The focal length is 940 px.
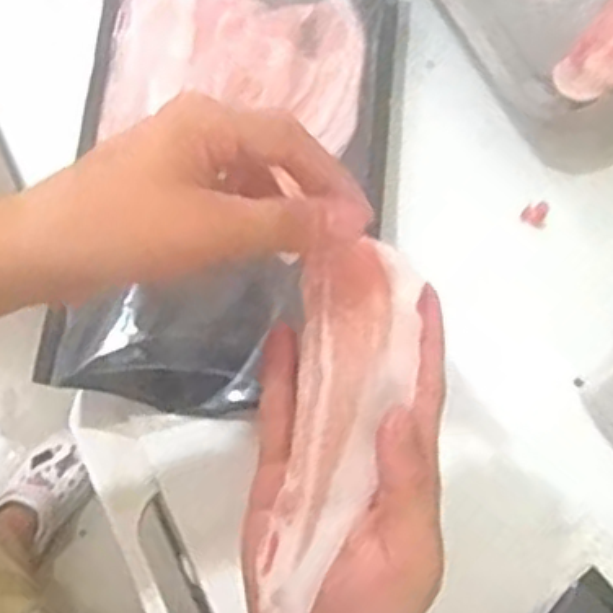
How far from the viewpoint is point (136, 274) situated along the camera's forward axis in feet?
1.200

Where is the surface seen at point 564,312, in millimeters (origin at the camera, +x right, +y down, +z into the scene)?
(159, 3, 592)

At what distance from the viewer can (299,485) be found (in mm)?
410

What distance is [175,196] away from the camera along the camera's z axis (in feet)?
1.216

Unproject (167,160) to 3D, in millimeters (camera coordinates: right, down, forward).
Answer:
(-56, -59, 375)

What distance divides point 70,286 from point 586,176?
382mm

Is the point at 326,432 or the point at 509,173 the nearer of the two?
the point at 326,432

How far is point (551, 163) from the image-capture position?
2.031 feet

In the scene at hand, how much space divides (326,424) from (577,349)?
0.238 metres

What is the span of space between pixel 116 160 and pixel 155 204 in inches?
0.95

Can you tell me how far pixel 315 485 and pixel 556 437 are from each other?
0.214 meters

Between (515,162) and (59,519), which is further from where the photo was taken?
(59,519)

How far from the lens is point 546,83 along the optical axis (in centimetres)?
63.1

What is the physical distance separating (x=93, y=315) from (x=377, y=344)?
202mm

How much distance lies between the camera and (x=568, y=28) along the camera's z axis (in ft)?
2.134

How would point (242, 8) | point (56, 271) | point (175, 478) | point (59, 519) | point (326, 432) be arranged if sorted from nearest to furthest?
point (56, 271) → point (326, 432) → point (175, 478) → point (242, 8) → point (59, 519)

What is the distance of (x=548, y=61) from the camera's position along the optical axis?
2.093 feet

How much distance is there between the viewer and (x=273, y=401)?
1.362 ft

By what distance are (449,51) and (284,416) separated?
334 mm

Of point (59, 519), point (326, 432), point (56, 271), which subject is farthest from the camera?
point (59, 519)

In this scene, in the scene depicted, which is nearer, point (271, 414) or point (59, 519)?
point (271, 414)

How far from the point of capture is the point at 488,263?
60.1 centimetres

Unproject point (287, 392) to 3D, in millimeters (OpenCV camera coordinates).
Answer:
(-8, 37, 411)
